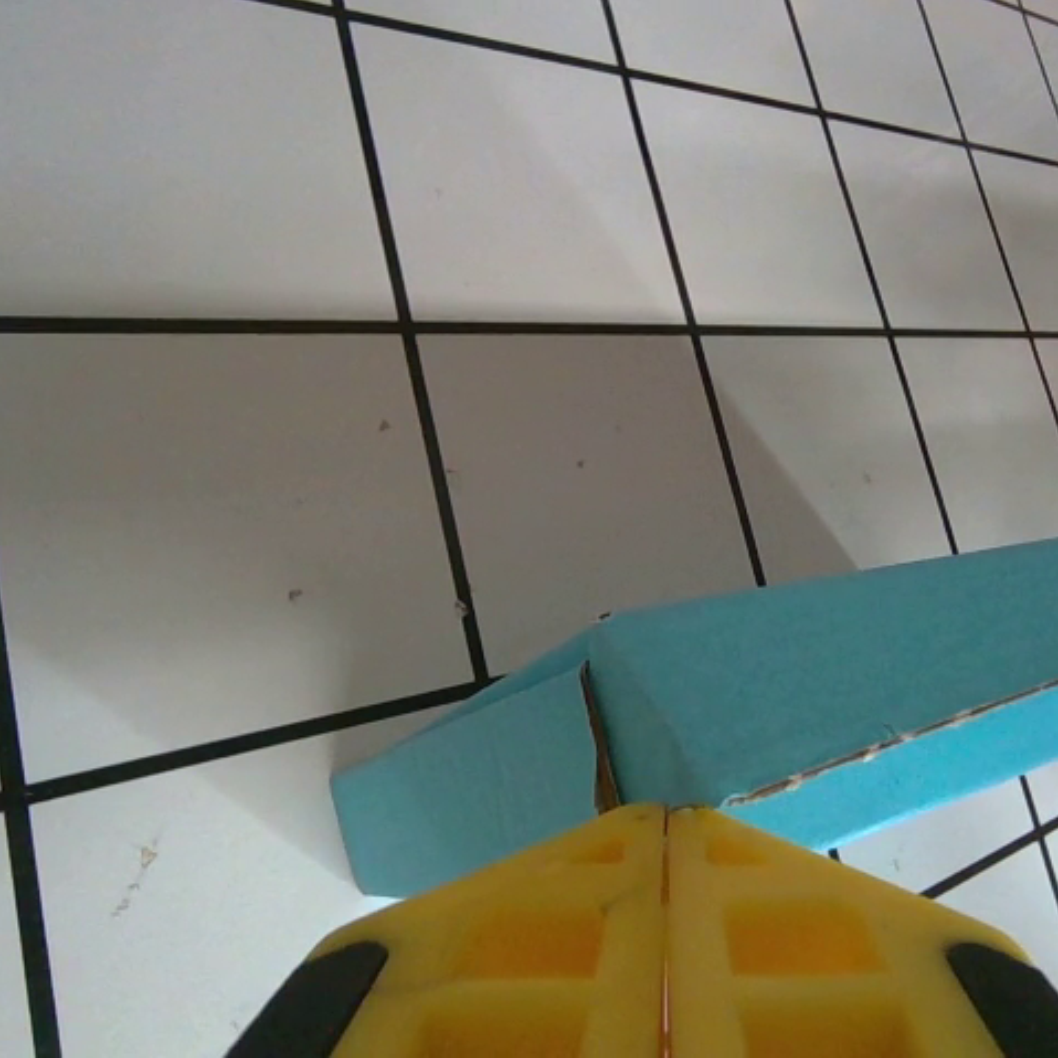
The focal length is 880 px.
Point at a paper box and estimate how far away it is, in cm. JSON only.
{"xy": [820, 710], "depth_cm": 10.4}
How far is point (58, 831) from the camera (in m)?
0.172
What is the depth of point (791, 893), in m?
0.072
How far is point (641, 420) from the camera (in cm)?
27.4
